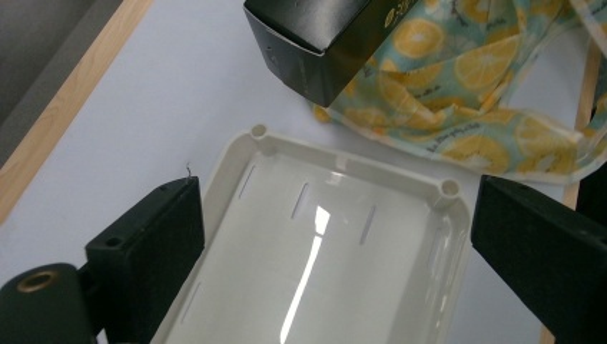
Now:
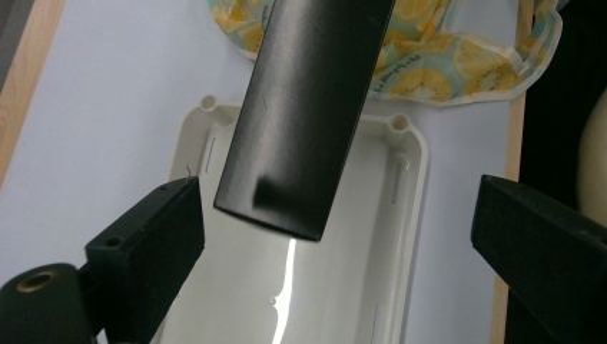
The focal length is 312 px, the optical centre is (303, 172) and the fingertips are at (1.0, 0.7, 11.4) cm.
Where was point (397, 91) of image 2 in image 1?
[451, 154]
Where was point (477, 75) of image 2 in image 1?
[538, 154]
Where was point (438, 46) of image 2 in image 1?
[499, 118]
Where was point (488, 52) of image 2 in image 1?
[555, 133]
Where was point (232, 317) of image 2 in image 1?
out of view
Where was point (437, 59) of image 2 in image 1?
[498, 130]
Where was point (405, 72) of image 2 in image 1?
[462, 137]
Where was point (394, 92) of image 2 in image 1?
[447, 155]
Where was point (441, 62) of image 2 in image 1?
[502, 134]
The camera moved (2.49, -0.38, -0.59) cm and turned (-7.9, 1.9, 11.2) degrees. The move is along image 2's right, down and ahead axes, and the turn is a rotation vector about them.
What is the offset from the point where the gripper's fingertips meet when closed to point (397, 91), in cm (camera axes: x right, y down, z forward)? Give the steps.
Same point in image 1: (451, 154)
Lens distortion: small
Without the rotation = (451, 154) rotated by (7.9, -1.9, -11.2) degrees = (431, 83)
Shift in x = 431 - 397 = 34 px
Pixels from centre = 431 - 303 = 128 px
Depth = (focal length * move right - pixels from centre * move ahead) / shift = (312 * 2.49 - 128 * (-0.59)) / 34 = (776.88 - (-75.52)) / 34 = 852.4 / 34 = 25.1 cm
Right of the camera = (x - centre x) * depth / focal length = (397 - 303) * 25.1 / 312 = 7.6 cm
Down from the camera = (y - centre y) * depth / focal length = (91 - 172) * 25.1 / 312 = -6.5 cm
From the fingertips = (right, down, depth) - fingertips = (7.6, -6.5, 25.1) - (1.0, 0.7, 11.4) = (6.6, -7.2, 13.7) cm
Is that point where the fingertips would close? no
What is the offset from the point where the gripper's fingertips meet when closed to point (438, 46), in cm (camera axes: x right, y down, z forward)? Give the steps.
Same point in image 1: (499, 118)
Lens distortion: small
Without the rotation = (499, 118) rotated by (7.9, -1.9, -11.2) degrees = (474, 37)
Shift in x = 474 - 438 = 36 px
Pixels from centre = 474 - 303 = 171 px
Depth = (focal length * move right - pixels from centre * move ahead) / shift = (312 * 2.49 - 171 * (-0.59)) / 36 = (776.88 - (-100.89)) / 36 = 877.77 / 36 = 24.4 cm
Right of the camera = (x - centre x) * depth / focal length = (438 - 303) * 24.4 / 312 = 10.6 cm
Down from the camera = (y - centre y) * depth / focal length = (46 - 172) * 24.4 / 312 = -9.9 cm
From the fingertips = (right, down, depth) - fingertips = (10.6, -9.9, 24.4) - (1.0, 0.7, 11.4) = (9.6, -10.6, 13.0) cm
Is that point where the fingertips would close? no
